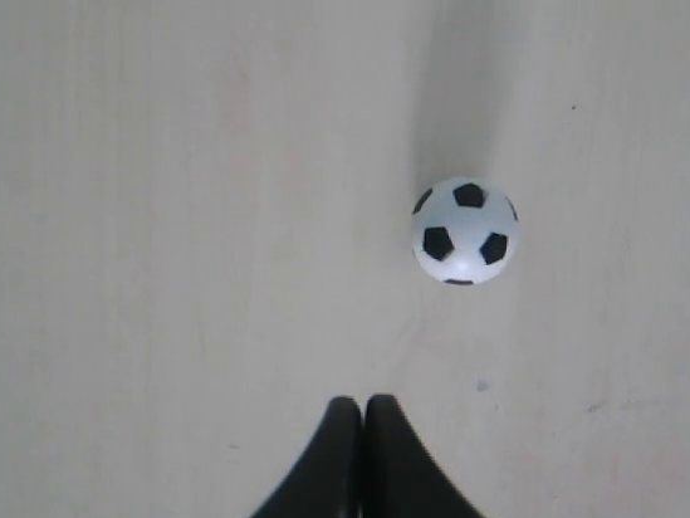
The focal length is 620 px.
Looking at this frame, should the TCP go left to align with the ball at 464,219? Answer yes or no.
No
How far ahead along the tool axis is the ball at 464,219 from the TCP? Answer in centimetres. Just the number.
8.2
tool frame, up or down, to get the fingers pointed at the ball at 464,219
up
